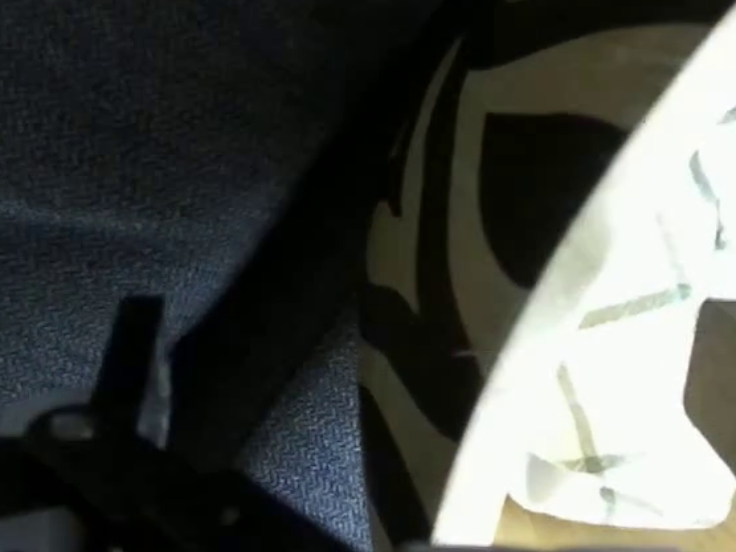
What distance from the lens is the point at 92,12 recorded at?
0.271 m

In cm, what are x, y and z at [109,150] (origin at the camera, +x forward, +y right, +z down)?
(28.6, -7.8, -3.8)

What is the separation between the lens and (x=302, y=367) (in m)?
0.361

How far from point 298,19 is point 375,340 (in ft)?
0.395

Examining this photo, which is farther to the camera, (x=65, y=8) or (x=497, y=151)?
(x=65, y=8)

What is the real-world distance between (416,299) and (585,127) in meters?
0.050

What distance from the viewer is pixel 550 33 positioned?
0.203 m

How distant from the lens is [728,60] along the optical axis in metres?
0.156

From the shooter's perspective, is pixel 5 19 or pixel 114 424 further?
pixel 5 19

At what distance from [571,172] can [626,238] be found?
14 millimetres

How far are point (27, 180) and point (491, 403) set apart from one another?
0.176m

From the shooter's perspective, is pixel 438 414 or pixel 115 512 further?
pixel 438 414

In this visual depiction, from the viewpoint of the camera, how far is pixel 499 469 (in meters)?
0.168

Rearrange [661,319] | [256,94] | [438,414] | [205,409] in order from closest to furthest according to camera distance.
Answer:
[438,414]
[661,319]
[256,94]
[205,409]

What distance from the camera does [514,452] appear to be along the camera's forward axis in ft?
0.552

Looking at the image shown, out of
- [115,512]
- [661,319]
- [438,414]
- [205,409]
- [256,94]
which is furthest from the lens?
[205,409]

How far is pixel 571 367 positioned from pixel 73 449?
179 millimetres

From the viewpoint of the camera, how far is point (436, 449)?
174mm

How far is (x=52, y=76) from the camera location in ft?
0.898

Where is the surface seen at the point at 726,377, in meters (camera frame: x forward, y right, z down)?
(0.158, 0.054, 0.015)

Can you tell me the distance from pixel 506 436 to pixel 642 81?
62 millimetres

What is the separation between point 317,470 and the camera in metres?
0.370

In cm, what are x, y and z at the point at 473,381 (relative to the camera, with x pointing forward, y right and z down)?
(16.7, 1.7, 1.8)
